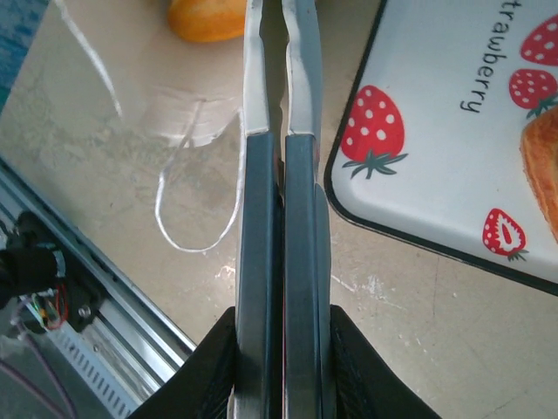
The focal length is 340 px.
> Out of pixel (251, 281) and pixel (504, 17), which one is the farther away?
pixel (504, 17)
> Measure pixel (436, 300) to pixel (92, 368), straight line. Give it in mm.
428
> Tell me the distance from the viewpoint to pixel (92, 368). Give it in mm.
443
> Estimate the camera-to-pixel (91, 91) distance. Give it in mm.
469
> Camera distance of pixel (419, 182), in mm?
304
